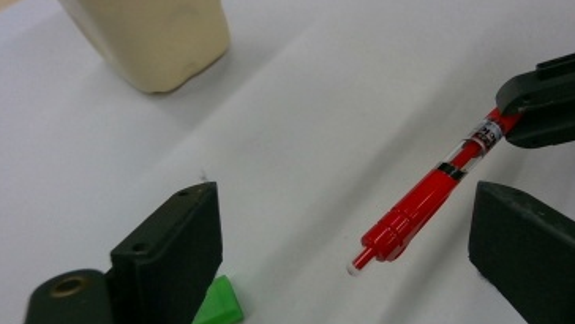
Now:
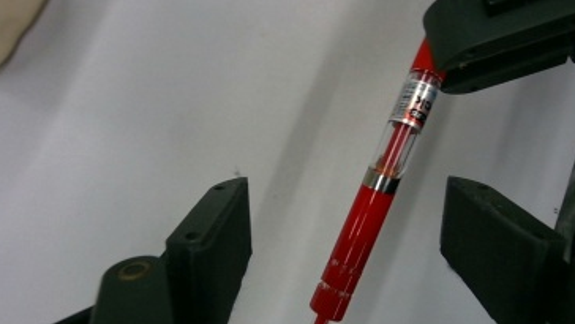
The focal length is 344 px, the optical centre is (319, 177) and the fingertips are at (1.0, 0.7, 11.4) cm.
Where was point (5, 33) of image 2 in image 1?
[185, 71]
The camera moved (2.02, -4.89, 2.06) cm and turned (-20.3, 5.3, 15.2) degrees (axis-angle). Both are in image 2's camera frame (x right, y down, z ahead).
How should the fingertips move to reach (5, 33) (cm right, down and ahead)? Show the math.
Same point in image 1: (185, 71)
Lens distortion: small
With the camera's turn undone = (185, 71) rotated by (20.3, -5.3, -15.2) degrees = (70, -37)
Disparity in y = -37 - 33 = -70 px
Pixels from centre = -37 - 177 = -214 px
Depth = (focal length * move down - pixels from centre * move ahead) / disparity = (344 * (-4.89) - (-214) * 2.06) / (-70) = (-1682.16 - (-440.84)) / (-70) = -1241.32 / (-70) = 17.7 cm
Right of the camera = (x - centre x) * depth / focal length = (5 - 319) * 17.7 / 344 = -16.2 cm
Down from the camera = (y - centre y) * depth / focal length = (33 - 177) * 17.7 / 344 = -7.4 cm
From the fingertips = (right, down, depth) - fingertips = (-16.2, -7.4, 17.7) - (1.0, 0.7, 11.4) = (-17.2, -8.1, 6.3) cm
Between the fingers? no
